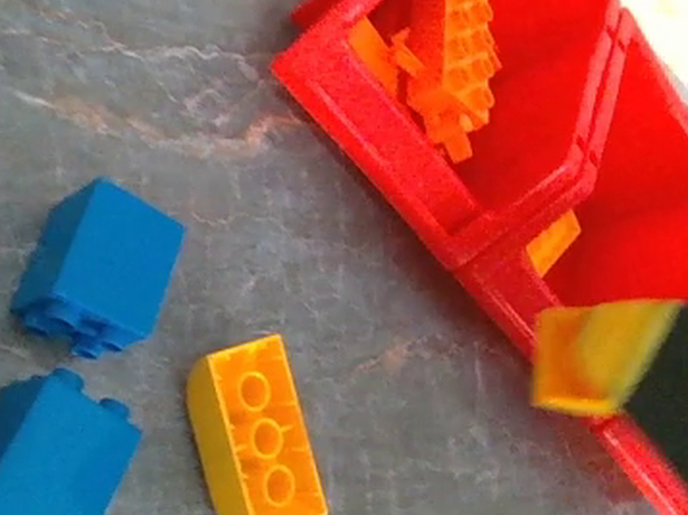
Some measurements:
Operator: I want to know how far the spot at pixel [220, 230] is from the camera. Report lengths in m. Number only.
Robot: 0.282
Operator: Which has the larger depth value, the legos at [257, 440] or the spot at pixel [372, 419]?
Robot: spot at pixel [372, 419]
Operator: Tell me how far into the scene the containers at [369, 157] sits, measured from the camera. Report lengths in m. Number only.
Robot: 0.306
Operator: How far from the camera would you say the spot at pixel [615, 394] is in m? Number only.
Robot: 0.225
Operator: how far is it the legos at [257, 440] to the spot at pixel [372, 419]
Report lengths in m. Number only.
Robot: 0.074
Operator: Quick one: the spot at pixel [627, 216] or the spot at pixel [214, 157], which is farther out from the camera?
Robot: spot at pixel [627, 216]
